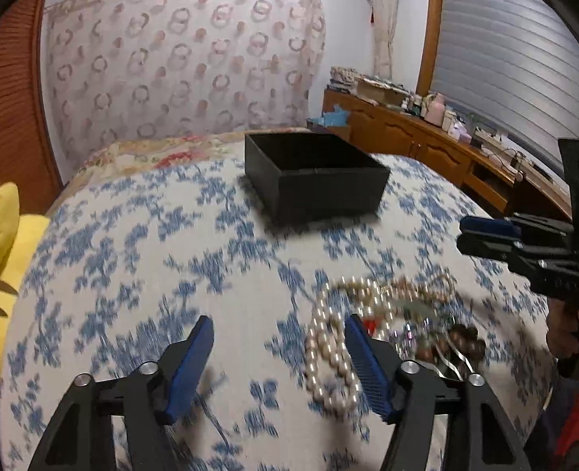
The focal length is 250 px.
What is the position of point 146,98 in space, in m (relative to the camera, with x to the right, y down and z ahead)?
(-1.087, -1.104, 1.459)

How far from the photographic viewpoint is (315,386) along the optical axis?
0.406 feet

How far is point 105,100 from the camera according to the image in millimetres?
1289

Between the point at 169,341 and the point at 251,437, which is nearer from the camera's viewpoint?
the point at 251,437

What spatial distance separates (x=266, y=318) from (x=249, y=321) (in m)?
0.011

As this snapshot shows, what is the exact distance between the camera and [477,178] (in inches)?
40.54

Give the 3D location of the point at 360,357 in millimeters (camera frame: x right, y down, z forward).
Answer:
(30, 49, 89)

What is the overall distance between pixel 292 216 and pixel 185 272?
0.364 feet

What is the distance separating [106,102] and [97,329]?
2.062m

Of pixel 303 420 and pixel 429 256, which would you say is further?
pixel 429 256

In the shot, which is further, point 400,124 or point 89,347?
point 400,124

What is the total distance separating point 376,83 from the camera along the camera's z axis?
58.12 inches

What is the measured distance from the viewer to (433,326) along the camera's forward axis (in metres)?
0.146

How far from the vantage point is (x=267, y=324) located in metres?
0.155

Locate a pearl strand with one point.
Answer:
[330,348]

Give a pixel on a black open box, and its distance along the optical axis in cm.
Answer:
[314,181], 21.7 cm

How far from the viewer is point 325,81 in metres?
2.010

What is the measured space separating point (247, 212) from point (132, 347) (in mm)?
171

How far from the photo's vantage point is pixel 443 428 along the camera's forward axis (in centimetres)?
9.8

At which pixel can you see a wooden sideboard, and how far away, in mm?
[439, 145], 1204 mm
